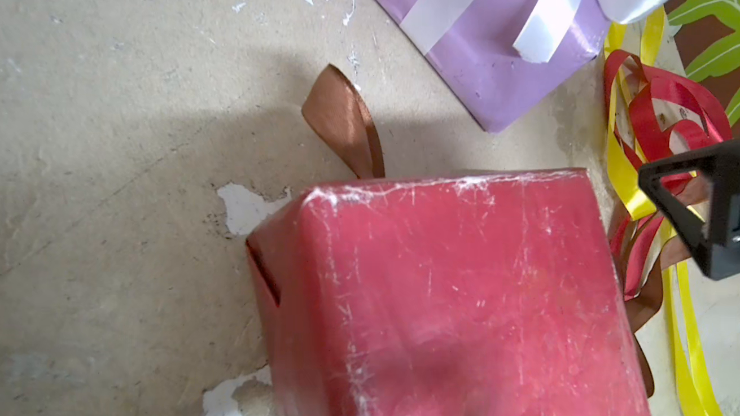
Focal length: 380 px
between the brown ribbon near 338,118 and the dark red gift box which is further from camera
the brown ribbon
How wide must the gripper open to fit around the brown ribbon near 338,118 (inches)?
about 1.0 in
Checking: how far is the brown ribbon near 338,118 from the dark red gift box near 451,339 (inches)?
about 4.3 in
